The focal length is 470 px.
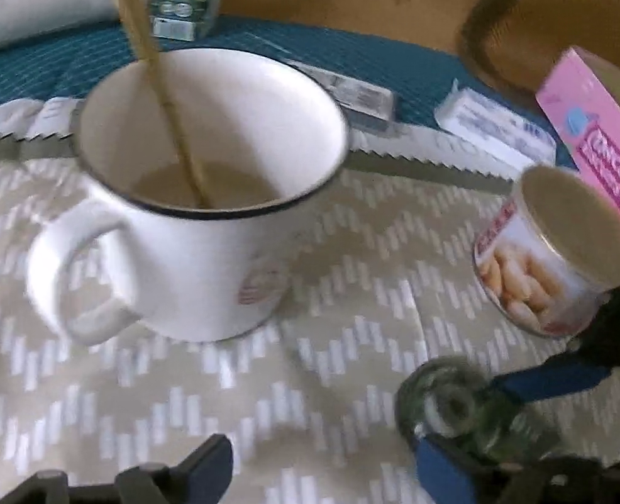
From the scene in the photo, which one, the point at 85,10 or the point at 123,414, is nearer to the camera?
the point at 123,414

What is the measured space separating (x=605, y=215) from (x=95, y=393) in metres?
0.274

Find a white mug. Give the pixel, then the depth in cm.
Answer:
(207, 197), 18.6 cm

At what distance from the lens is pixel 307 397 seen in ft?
0.613

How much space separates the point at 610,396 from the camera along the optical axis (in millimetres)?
229

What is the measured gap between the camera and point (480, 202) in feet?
0.977

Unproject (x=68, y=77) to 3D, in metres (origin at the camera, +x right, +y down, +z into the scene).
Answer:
(-0.166, -0.128, 0.282)

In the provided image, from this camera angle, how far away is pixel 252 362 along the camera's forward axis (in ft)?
0.624

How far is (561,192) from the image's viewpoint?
236 mm

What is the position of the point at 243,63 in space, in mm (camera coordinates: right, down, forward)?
(-27, -75, 176)

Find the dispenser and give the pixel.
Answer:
(453, 412)

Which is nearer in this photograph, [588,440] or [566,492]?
[566,492]

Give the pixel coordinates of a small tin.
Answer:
(553, 253)

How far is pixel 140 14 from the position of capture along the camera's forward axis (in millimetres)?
152

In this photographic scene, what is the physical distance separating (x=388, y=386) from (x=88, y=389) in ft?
0.418

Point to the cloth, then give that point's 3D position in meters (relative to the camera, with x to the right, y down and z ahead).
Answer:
(5,374), at (-0.124, 0.043, 0.157)

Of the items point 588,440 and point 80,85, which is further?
point 80,85

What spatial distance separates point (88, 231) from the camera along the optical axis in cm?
12.1

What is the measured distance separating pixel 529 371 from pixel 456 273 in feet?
0.244

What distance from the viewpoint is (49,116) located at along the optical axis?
252 millimetres

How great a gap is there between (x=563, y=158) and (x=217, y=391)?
0.362 m
